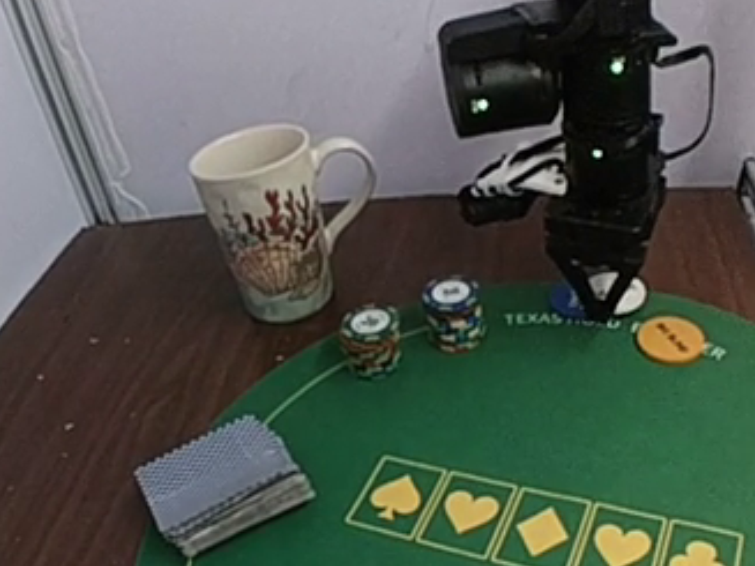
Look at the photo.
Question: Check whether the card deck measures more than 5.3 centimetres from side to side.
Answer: yes

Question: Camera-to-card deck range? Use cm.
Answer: 46.5 centimetres

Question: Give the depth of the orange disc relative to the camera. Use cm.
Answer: 49.3 centimetres

